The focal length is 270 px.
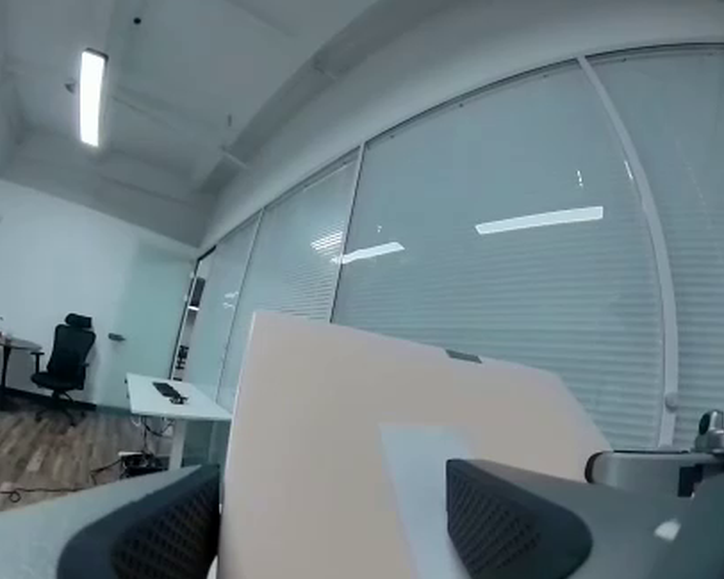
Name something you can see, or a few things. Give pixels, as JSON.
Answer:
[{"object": "folder", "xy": [357, 562]}]

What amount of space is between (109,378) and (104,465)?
5.485 ft

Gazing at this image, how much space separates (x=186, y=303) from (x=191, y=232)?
1087 millimetres

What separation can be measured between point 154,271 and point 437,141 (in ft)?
12.368

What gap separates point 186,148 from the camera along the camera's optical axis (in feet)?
9.745

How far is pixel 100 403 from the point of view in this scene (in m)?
2.319

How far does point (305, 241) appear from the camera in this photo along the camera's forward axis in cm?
153.2

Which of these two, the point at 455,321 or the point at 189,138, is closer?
the point at 455,321

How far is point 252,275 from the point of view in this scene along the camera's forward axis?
1.920 meters

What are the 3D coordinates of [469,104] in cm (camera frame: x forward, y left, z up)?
(107.6, -47.7, 82.4)

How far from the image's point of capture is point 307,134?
6.970ft

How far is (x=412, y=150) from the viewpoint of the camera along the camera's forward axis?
1203 millimetres

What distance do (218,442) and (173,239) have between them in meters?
3.148

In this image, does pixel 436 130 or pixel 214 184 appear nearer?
pixel 436 130

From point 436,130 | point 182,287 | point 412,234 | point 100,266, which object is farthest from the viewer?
point 182,287

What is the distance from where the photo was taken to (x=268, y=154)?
270.4 centimetres

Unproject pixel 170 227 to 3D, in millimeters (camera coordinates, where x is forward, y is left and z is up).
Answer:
(3381, 2724, 998)

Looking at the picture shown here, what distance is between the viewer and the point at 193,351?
7.967 feet
